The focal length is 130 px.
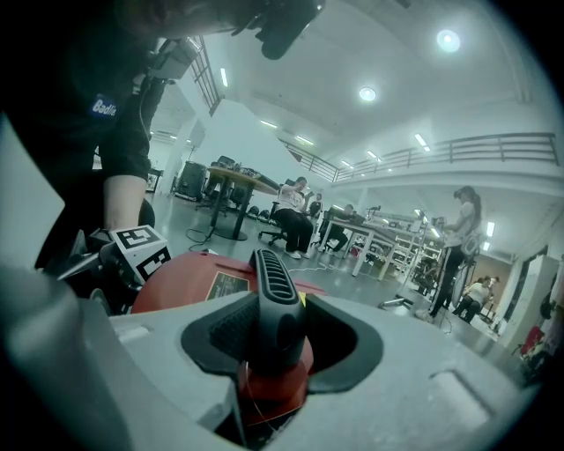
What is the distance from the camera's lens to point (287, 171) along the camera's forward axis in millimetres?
4187

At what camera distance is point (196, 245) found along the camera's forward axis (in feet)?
3.332

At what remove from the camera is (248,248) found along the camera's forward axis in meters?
1.439

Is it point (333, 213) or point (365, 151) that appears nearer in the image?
point (333, 213)

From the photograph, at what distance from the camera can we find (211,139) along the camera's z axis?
3.209m

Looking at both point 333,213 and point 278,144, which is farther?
point 278,144

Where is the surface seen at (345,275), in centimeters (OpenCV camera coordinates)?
(82.4, 66.2, 165.0)

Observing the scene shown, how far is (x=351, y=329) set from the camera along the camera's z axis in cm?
7.2

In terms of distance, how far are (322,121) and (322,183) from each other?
3066 mm

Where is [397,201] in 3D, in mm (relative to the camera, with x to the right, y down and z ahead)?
(3785, -831, 3653)

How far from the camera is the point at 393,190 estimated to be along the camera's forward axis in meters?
3.216

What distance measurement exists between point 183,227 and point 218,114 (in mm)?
4072

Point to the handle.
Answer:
[273, 282]

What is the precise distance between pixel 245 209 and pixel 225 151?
290.3 centimetres

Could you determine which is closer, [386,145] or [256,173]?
[256,173]

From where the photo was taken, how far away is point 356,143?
5.604 metres

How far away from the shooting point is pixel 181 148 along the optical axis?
2721 mm

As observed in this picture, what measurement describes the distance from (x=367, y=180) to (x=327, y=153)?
4.777 meters
